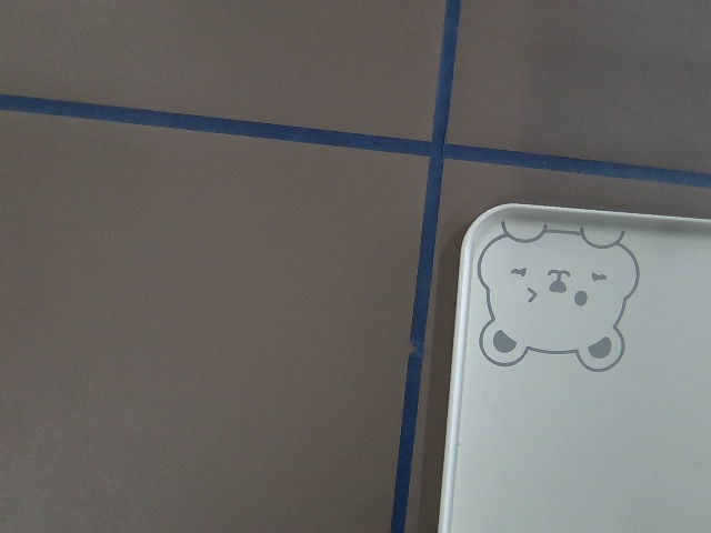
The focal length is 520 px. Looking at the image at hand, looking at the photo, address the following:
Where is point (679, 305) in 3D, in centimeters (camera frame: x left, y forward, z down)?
(-22.5, 35.9, 2.5)

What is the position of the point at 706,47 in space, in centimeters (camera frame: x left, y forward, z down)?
(-24.2, 35.4, -15.4)

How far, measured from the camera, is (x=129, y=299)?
34.2 cm

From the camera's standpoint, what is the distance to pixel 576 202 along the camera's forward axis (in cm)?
35.4

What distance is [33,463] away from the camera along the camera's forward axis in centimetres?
34.2

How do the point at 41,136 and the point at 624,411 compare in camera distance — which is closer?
the point at 41,136

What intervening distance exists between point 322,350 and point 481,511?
0.511ft

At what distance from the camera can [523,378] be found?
355mm

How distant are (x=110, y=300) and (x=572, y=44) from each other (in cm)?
35.4

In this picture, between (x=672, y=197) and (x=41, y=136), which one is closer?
(x=41, y=136)

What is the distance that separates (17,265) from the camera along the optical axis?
33.8cm

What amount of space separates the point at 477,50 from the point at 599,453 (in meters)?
0.29

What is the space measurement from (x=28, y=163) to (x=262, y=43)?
17.2 cm

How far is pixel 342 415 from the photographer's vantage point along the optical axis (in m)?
0.35

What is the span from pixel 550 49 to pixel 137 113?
0.28 meters

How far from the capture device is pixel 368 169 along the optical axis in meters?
0.35

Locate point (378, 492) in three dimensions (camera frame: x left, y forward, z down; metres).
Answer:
(-0.015, 0.355, 0.153)

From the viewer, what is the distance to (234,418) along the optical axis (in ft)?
1.14

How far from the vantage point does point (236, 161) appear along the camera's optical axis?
342mm

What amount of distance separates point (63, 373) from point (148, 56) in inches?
8.52
